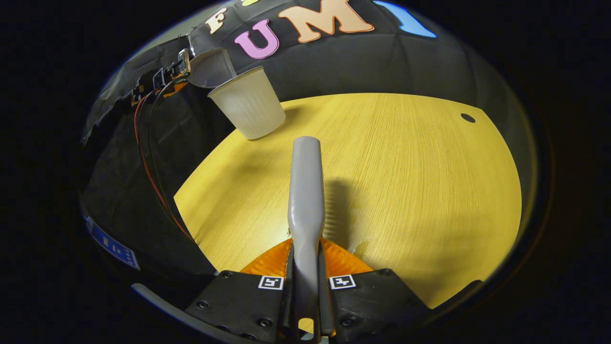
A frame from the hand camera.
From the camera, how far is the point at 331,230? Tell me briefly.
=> 6.9 inches, roughly.
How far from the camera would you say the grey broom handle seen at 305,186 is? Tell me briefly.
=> 4.8 inches from the camera.
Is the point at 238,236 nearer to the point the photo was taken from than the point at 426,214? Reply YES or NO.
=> NO
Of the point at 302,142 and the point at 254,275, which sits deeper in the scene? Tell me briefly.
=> The point at 302,142 is more distant.
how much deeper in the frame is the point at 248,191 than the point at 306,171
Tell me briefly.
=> The point at 248,191 sits 5.7 inches further back.
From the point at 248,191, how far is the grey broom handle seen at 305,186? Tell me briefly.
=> 7.5 inches
